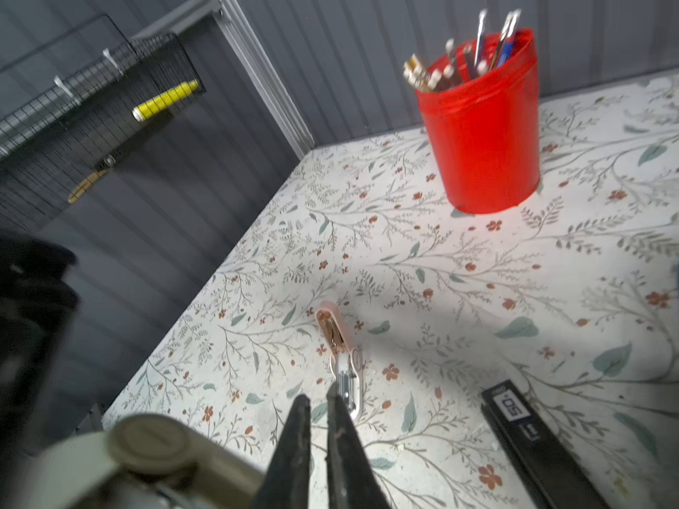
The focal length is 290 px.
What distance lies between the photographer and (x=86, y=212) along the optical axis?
0.477 metres

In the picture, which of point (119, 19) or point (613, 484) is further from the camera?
point (119, 19)

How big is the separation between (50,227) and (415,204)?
1.968 feet

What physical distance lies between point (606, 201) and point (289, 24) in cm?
61.9

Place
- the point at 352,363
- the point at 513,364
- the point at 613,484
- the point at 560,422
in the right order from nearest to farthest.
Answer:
the point at 613,484 → the point at 560,422 → the point at 513,364 → the point at 352,363

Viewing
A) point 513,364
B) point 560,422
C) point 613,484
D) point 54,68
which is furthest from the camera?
point 54,68

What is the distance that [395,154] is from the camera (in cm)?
55.2

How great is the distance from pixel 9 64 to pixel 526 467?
0.743 meters

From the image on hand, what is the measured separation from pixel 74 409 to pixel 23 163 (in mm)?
410

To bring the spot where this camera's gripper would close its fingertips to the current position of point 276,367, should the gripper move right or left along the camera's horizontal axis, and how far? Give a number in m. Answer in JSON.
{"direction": "left", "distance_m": 0.075}

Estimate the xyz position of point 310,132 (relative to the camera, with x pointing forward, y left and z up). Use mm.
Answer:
(797, 86, 325)

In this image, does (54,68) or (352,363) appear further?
(54,68)

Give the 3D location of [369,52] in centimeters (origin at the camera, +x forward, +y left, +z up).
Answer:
(55.6, -5.7, 37.0)

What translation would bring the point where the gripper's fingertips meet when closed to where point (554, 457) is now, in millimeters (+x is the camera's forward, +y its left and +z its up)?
(84, -133, -62)

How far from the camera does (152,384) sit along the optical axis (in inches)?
18.41

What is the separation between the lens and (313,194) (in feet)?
2.009

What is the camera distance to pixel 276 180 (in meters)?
0.777

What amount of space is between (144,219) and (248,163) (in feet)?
0.902

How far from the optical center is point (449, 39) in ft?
1.577

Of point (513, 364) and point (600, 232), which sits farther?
point (600, 232)

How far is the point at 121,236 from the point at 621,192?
0.733 metres

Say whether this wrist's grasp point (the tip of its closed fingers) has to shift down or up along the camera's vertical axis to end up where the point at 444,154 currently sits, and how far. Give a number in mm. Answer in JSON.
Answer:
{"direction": "up", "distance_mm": 157}

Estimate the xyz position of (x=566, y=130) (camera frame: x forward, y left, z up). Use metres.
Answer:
(0.390, -0.293, 0.151)

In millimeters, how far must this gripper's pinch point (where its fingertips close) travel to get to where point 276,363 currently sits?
302

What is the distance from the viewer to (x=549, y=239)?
12.18 inches

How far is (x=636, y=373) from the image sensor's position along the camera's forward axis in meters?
0.220

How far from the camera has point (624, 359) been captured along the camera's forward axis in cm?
22.7
